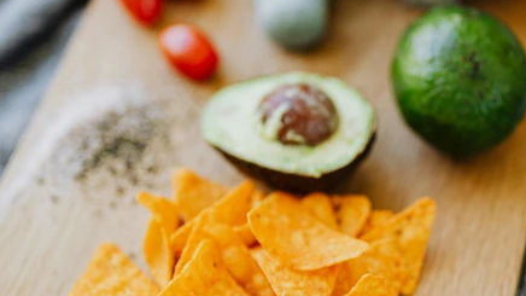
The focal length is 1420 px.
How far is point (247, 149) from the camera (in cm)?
74.3
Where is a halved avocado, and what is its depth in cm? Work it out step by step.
Position in the image: (291, 129)
Edges: (202, 122), (375, 134)
Size in pixels = √((375 − 202)² + (134 − 122)²) = 173 px
Actual size ≈ 9.1 cm
Distance from the camera = focal length × actual size / size in pixels = 1420 × 9.1 / 173 = 74.7 cm
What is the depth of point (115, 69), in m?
0.846
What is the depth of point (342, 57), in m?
0.849
